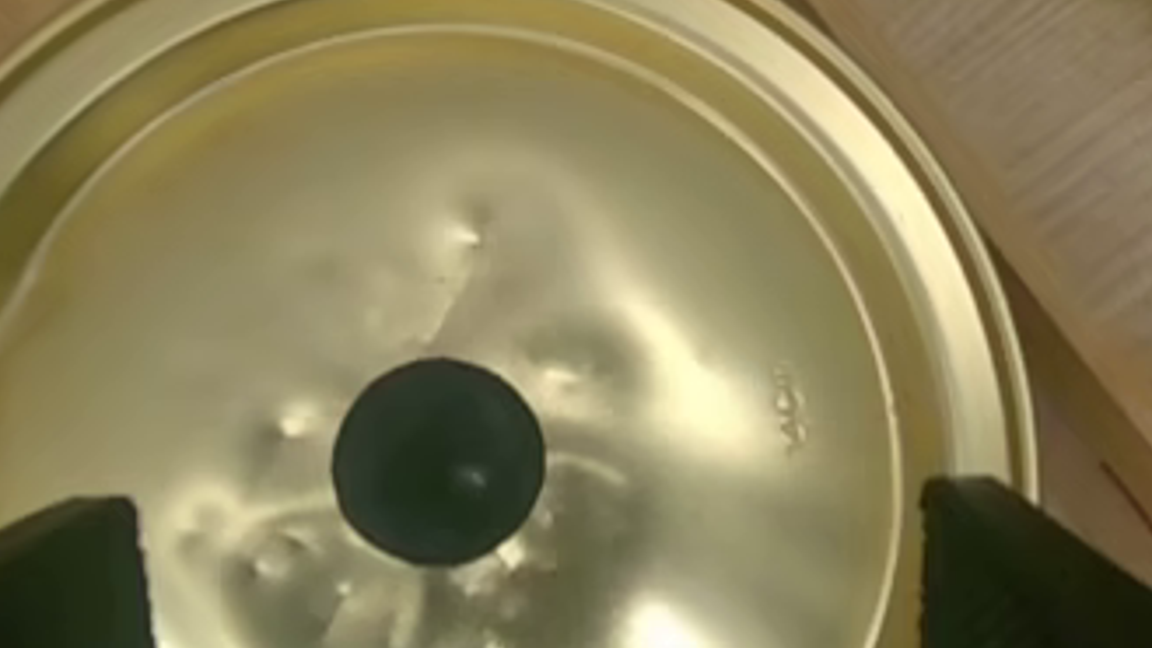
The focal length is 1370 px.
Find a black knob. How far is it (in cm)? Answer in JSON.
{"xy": [435, 457], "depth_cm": 17.9}
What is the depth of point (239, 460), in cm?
18.4
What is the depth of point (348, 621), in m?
0.182
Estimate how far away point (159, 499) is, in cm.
18.4
